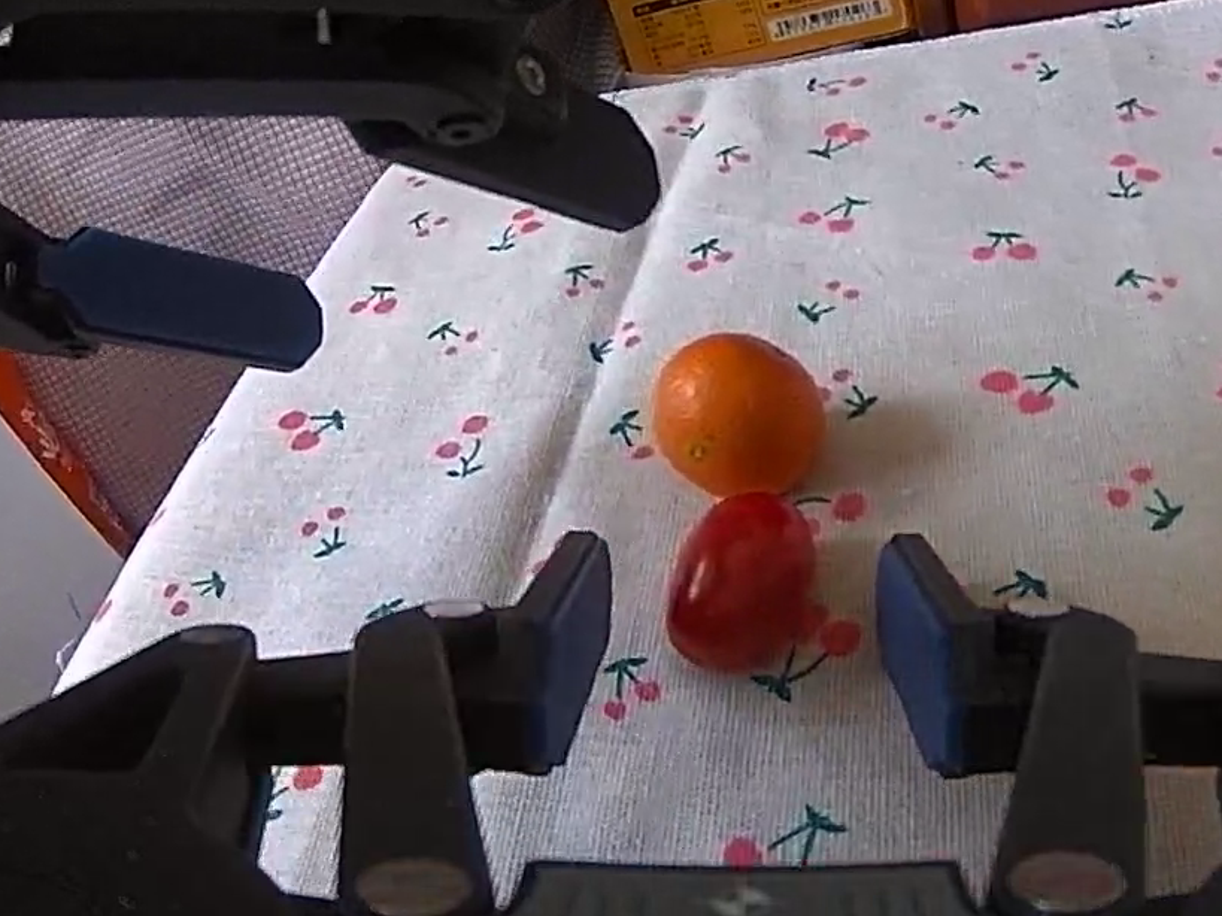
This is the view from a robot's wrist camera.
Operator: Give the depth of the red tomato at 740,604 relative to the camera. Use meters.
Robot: 0.160 m
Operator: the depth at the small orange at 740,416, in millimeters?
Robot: 182 mm
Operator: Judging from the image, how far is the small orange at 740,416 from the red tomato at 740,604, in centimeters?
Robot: 3.4 cm
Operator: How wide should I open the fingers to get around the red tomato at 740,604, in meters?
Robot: 0.022 m
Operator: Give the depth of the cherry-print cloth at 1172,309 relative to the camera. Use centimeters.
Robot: 21.0 cm
